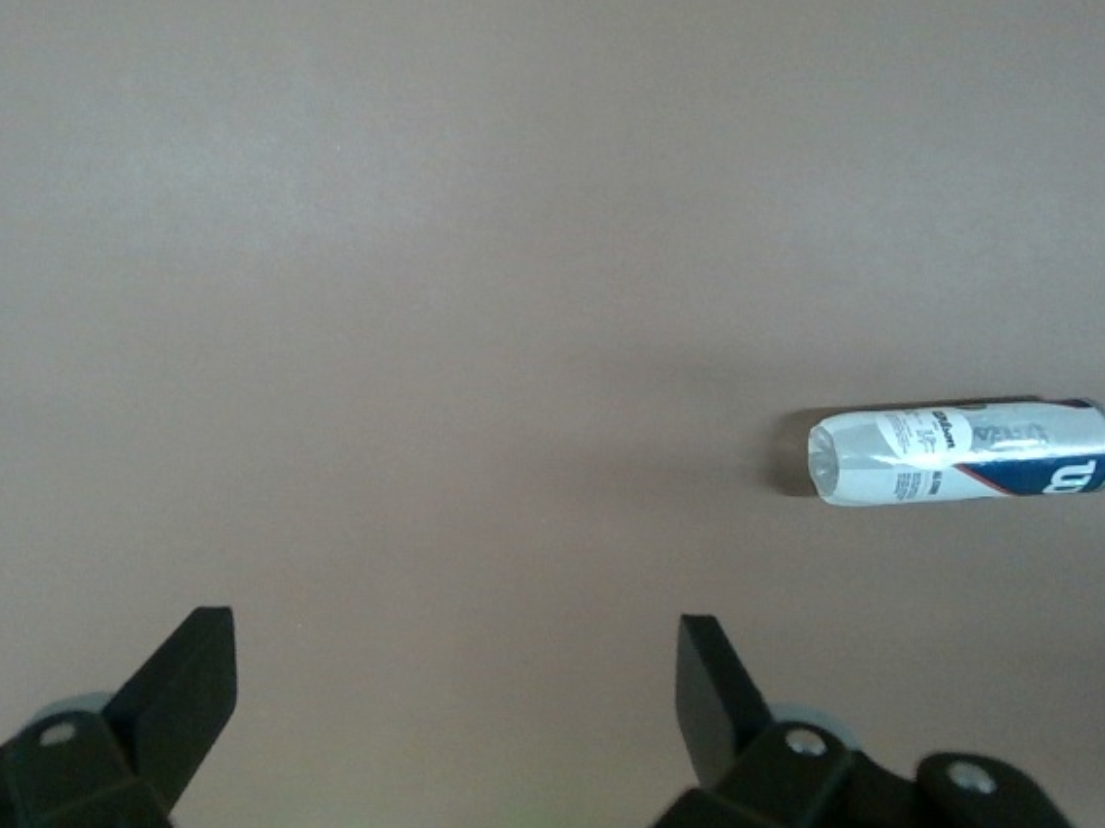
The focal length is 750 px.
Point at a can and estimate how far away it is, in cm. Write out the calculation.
Position in the image: (1030, 446)
Edge pixels: (961, 405), (966, 498)
Apparent span = √((966 − 961)² + (498 − 405)²) = 93 px
True span ≈ 7.2 cm
Depth = focal length × true span ÷ apparent span = 750 × 7.2 ÷ 93 = 58.1 cm
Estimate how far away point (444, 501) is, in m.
0.642
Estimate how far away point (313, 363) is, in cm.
62.5
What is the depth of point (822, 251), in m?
0.613
